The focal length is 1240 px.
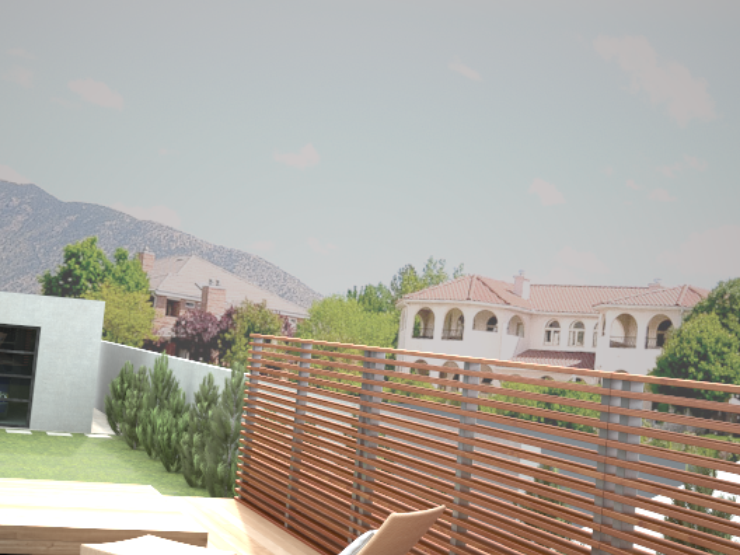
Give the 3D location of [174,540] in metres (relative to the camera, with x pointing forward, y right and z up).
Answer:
(9.36, -1.47, -1.96)

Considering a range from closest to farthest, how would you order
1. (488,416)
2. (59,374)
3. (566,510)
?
(566,510) → (488,416) → (59,374)

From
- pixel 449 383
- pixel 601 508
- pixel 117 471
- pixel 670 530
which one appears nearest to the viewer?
pixel 670 530

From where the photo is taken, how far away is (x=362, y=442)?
32.4 feet

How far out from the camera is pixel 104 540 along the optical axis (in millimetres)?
9176

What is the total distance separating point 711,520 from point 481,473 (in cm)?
229

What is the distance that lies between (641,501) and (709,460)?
22.4 inches

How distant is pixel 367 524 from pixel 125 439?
14646 millimetres

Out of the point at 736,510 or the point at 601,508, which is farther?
the point at 601,508

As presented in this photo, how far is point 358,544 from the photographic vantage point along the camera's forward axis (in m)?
7.31

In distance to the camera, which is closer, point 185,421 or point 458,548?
point 458,548

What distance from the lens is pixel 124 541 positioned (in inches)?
335

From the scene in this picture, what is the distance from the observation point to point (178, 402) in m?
20.5

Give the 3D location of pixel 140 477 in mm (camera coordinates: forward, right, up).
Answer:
(19339, -3561, -3096)

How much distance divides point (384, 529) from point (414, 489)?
1549 millimetres

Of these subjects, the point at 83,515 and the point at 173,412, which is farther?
the point at 173,412

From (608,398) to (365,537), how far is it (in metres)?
1.74

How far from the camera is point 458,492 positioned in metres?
7.97

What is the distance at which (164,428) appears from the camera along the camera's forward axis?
796 inches

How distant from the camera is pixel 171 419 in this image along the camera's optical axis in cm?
2045

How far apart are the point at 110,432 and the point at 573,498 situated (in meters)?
21.1

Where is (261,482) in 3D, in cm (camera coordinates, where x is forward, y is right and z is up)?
(1245, -109, -204)

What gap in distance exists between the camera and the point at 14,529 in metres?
8.96
